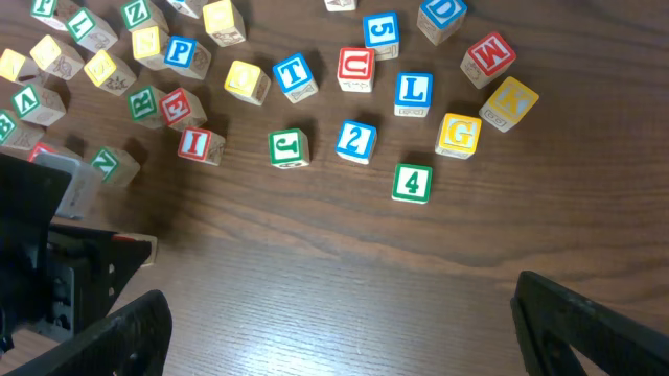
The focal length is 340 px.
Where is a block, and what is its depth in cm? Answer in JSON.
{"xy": [514, 98], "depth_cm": 27.8}
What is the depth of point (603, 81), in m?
0.296
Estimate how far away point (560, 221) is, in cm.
29.2
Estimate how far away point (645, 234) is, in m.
0.280
